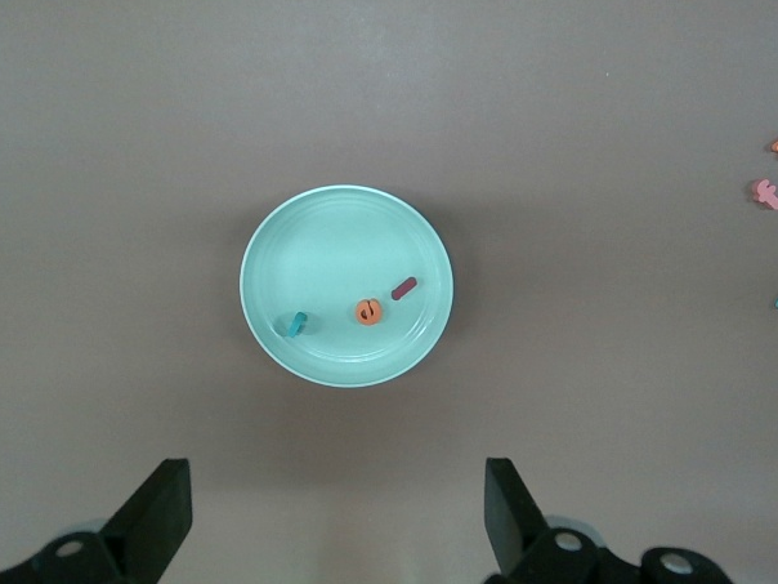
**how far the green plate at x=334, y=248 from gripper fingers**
0.323 m

